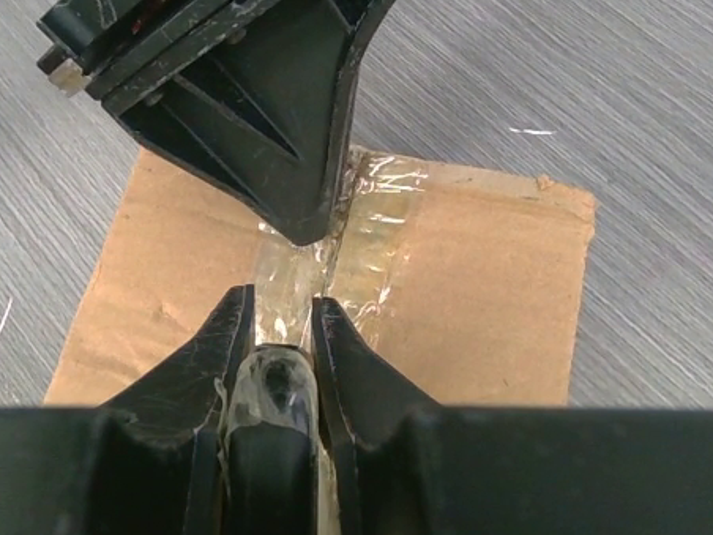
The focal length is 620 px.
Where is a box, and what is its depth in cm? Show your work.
Location: (451, 262)
Opposite edges: (92, 277), (583, 279)
Span in pixels = sqrt((583 - 92)**2 + (279 - 277)**2) = 491 px
Real span ~ 16.4 cm
Depth = focal length * real span / span in pixels = 620 * 16.4 / 491 = 20.7 cm
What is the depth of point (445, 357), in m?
0.19
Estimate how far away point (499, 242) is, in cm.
20.3
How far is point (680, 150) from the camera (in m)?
0.32
